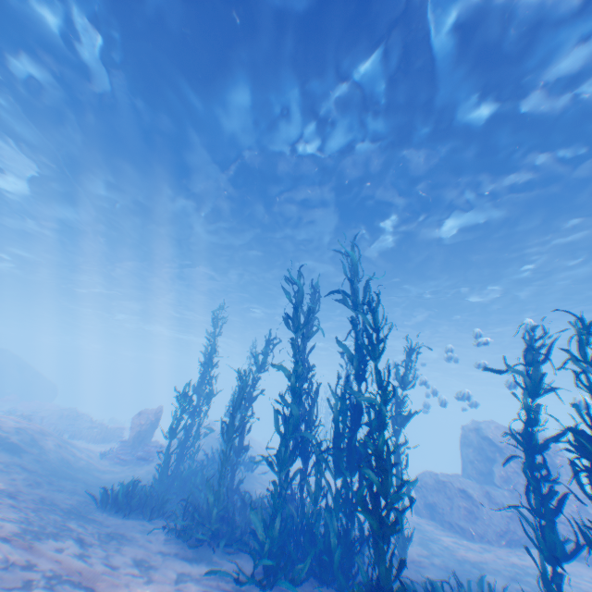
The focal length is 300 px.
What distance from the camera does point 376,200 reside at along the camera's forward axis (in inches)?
527

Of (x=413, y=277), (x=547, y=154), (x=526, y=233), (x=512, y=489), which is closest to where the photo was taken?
(x=547, y=154)

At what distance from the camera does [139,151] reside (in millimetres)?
12781

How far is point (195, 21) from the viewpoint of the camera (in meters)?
8.25

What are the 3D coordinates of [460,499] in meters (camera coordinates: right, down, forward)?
(6.98, 8.67, 12.58)

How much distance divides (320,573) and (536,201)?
1474 centimetres

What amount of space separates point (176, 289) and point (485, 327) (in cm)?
2712

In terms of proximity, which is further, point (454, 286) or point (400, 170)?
point (454, 286)

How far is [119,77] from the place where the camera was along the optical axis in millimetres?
9969

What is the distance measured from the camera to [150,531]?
24.2 ft

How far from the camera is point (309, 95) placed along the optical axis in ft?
31.6

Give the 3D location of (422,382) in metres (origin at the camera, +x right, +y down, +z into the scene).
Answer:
(6.28, 4.30, 14.73)

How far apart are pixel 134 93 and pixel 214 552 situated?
46.1 feet

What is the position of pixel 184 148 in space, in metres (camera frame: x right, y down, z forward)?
(-4.63, -6.13, 12.30)

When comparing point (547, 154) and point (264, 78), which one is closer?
point (264, 78)

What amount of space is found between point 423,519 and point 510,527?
3302mm

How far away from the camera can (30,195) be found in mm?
16922

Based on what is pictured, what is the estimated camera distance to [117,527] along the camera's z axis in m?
7.08

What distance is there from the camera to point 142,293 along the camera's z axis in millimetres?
29297

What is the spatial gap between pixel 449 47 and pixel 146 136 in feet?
36.0

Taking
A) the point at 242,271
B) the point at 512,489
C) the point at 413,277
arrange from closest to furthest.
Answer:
the point at 512,489, the point at 413,277, the point at 242,271

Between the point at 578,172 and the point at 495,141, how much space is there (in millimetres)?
3561
